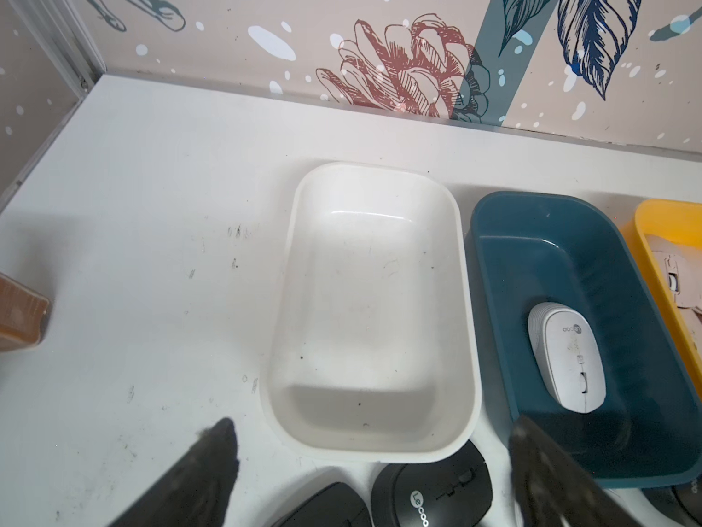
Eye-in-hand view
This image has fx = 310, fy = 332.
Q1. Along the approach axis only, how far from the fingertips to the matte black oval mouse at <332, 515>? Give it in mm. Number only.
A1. 56

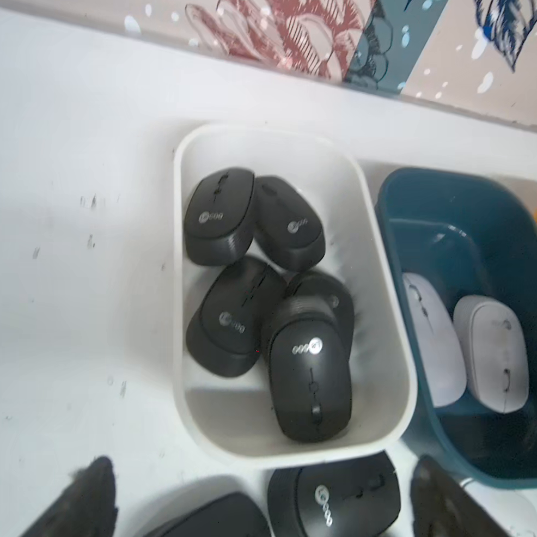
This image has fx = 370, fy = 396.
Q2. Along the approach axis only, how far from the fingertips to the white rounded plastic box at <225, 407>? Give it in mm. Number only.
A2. 138

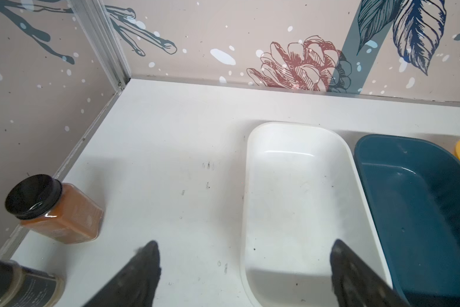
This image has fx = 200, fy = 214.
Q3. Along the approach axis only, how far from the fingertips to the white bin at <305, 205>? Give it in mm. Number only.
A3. 174

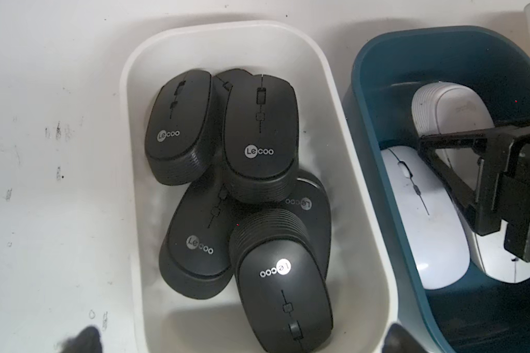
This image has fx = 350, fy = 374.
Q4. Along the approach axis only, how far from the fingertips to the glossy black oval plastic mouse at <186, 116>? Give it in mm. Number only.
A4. 194

